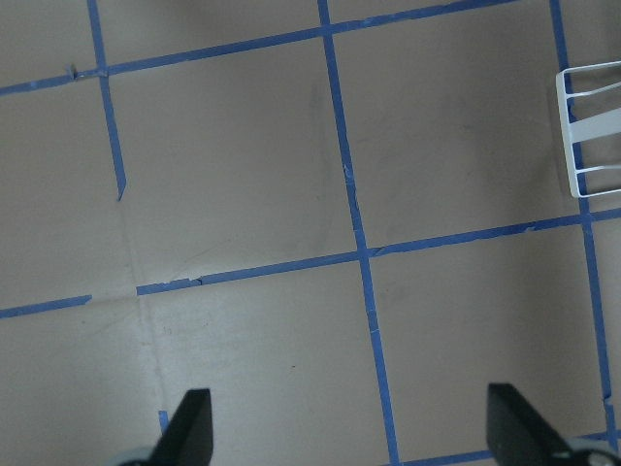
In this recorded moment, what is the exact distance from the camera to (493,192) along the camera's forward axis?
47.9cm

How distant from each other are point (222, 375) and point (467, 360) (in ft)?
0.880

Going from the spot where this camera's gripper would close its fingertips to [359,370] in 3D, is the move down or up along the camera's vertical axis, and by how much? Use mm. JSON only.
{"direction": "down", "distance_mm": 93}

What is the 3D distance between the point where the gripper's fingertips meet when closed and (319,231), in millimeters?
332

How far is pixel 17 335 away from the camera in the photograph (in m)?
0.504

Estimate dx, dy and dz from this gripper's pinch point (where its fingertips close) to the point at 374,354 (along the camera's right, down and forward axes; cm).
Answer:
(5.5, 7.5, 33.3)

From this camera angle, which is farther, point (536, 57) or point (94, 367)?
point (94, 367)

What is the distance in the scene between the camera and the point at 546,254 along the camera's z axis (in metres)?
0.481

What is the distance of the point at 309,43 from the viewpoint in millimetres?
476

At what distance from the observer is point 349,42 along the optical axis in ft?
1.557

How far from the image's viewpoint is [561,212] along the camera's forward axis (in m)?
0.478

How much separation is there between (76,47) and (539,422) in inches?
21.38

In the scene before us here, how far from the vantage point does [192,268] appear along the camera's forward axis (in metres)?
0.494

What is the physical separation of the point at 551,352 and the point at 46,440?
0.572 meters

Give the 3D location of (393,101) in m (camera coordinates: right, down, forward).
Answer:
(0.085, -0.139, 0.477)

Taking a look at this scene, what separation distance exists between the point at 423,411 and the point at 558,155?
31.0 cm

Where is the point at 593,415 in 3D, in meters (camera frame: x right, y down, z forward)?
(0.306, 0.199, 0.489)

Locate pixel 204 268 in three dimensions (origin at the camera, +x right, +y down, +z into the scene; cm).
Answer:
(-11.8, 3.9, 49.3)

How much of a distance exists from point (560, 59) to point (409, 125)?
0.556 ft

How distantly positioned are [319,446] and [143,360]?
218 mm

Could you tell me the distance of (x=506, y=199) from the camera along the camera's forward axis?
0.479 metres

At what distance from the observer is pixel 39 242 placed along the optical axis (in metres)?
0.497

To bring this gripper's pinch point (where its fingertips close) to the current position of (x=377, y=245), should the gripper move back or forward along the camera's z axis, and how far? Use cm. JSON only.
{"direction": "forward", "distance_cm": 32.6}
